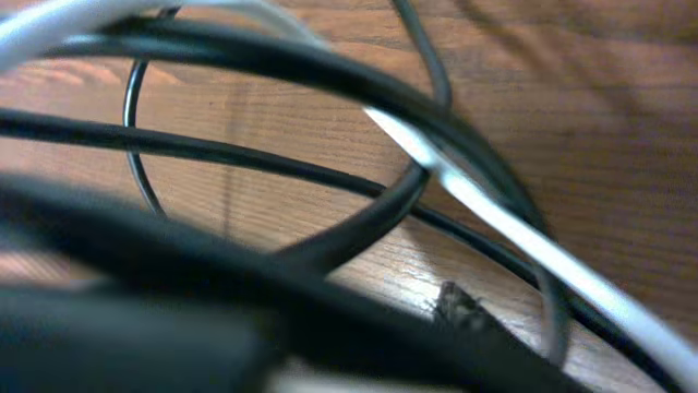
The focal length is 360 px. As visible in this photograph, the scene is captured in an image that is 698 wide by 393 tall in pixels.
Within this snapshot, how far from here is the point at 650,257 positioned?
4.07 inches

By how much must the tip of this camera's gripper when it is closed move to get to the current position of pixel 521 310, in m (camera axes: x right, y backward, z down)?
(0.060, -0.025, 0.004)

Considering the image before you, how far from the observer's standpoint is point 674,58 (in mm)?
104

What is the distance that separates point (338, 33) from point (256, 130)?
2.53 inches

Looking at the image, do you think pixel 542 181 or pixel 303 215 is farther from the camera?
pixel 303 215

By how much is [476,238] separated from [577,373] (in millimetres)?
51

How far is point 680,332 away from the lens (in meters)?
0.10

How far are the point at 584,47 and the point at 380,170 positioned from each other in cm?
8.2

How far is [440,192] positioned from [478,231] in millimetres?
20

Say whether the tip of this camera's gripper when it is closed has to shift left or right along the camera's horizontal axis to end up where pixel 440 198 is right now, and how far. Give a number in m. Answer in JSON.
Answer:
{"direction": "right", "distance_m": 0.036}

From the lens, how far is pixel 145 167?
0.24 m

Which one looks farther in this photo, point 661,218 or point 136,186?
point 136,186

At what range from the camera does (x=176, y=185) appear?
8.65 inches

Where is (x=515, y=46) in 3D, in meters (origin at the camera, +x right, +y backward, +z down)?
(0.061, -0.126, -0.053)

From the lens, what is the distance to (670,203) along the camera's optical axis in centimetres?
10.2

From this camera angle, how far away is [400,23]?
0.15 metres

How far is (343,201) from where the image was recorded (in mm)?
158

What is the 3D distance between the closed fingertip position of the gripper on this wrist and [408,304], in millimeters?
52

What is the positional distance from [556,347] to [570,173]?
0.06 meters

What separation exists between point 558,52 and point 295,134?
4.46 inches

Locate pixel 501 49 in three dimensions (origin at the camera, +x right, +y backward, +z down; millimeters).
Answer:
(57, -128, -53)

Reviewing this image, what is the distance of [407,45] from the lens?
0.15m

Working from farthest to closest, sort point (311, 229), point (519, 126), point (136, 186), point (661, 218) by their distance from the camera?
point (136, 186)
point (311, 229)
point (519, 126)
point (661, 218)

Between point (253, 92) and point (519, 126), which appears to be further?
point (253, 92)

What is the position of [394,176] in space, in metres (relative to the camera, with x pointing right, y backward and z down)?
(0.020, -0.146, -0.008)

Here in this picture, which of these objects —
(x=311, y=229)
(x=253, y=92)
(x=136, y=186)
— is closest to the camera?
(x=311, y=229)
